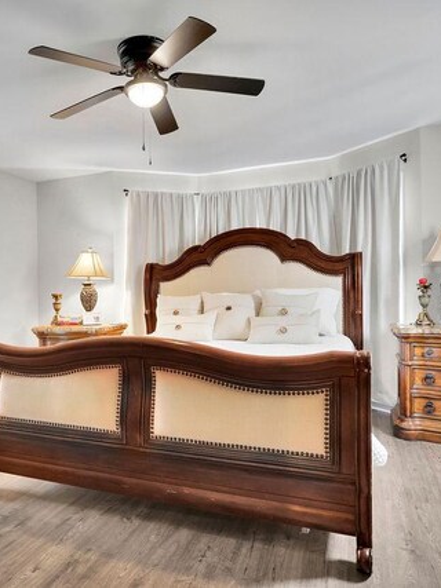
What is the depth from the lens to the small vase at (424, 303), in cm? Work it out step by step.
Opposite edges: (426, 280), (425, 326)
True size parallel to the image plane ≈ 35.7 cm
Apparent size = √((426 − 425)² + (326 − 280)²) = 46 px
Focal length ≈ 450 px
Depth = focal length × true size ÷ apparent size = 450 × 35.7 ÷ 46 = 349.2 cm
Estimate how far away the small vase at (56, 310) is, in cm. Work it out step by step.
Opposite edges: (56, 292), (56, 325)
True size parallel to the image plane ≈ 35.4 cm
Apparent size = 325 − 292 = 33 px
Depth = focal length × true size ÷ apparent size = 450 × 35.4 ÷ 33 = 482.7 cm
